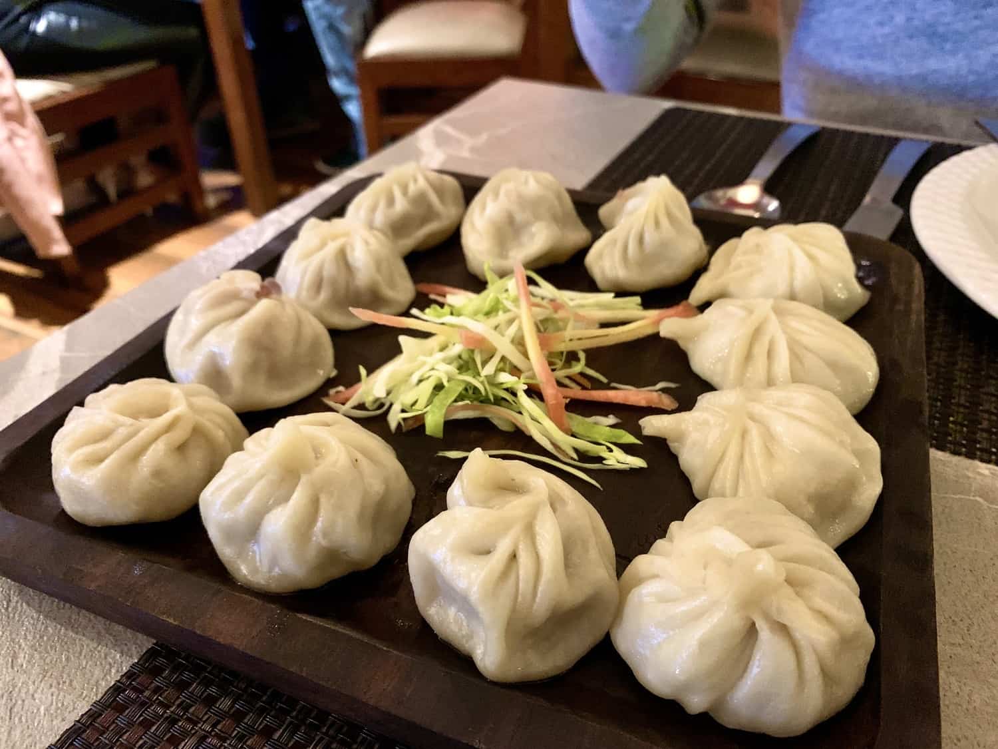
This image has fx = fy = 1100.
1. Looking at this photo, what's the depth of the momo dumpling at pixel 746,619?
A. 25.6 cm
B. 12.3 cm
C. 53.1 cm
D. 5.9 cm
A
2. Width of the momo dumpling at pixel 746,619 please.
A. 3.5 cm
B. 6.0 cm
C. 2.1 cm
B
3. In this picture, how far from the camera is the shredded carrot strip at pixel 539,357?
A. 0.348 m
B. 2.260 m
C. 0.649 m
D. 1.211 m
A
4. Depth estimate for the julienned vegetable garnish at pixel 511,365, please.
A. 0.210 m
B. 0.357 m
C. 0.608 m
B
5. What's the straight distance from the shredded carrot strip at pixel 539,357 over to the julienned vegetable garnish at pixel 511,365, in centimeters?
1.3 cm.
